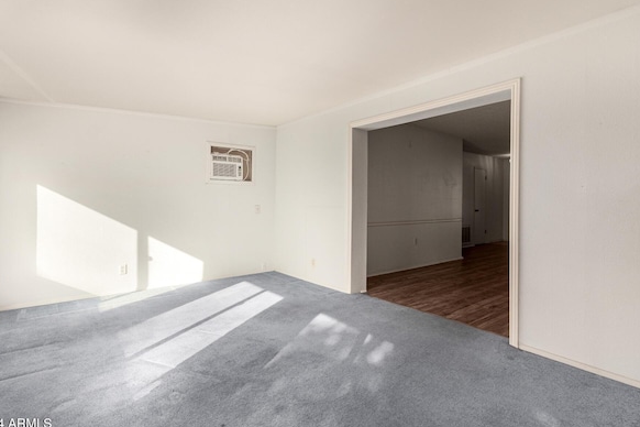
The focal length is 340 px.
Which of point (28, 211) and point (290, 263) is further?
point (290, 263)

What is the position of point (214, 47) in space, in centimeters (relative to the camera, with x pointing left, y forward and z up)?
(82, 267, 130)

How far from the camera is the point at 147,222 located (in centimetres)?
466

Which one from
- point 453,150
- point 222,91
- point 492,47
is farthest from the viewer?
point 453,150

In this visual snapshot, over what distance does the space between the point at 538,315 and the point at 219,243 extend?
13.6 feet

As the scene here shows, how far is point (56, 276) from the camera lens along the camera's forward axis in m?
4.11

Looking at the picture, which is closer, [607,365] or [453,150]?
[607,365]

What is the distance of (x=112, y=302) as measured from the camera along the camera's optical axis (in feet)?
13.5

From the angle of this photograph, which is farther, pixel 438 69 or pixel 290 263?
pixel 290 263

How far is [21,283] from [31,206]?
2.87 ft

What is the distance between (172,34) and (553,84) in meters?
2.80

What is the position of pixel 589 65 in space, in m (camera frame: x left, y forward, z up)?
(-1.85, 2.30, 1.01)

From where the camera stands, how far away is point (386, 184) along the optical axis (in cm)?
563

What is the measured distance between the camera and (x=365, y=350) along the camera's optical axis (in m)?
2.70

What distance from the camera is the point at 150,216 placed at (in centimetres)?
467

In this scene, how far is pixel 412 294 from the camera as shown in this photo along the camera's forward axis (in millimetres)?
4383

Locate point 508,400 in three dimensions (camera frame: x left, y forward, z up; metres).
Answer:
(-1.12, 2.02, -1.10)

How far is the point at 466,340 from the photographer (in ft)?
9.50

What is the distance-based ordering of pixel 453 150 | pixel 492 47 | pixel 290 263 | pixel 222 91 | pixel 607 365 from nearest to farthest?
pixel 607 365 < pixel 492 47 < pixel 222 91 < pixel 290 263 < pixel 453 150

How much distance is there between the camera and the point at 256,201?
556 cm

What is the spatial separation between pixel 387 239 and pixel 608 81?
374cm

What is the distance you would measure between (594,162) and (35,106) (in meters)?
5.49

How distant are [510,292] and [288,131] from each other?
3.87 metres
